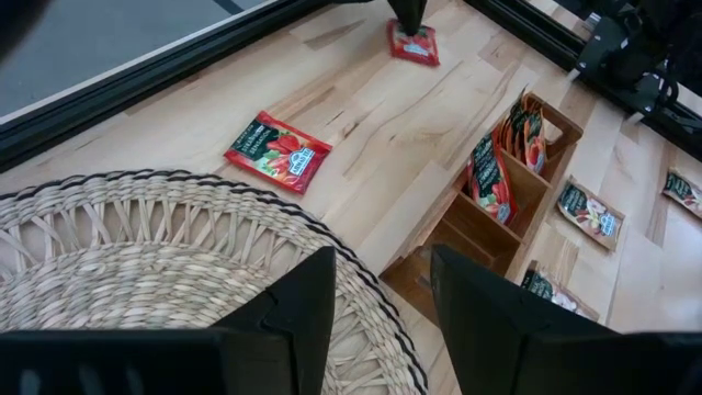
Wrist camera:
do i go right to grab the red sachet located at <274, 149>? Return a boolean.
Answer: False
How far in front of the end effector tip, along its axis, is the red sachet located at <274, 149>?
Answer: Approximately 21 centimetres.
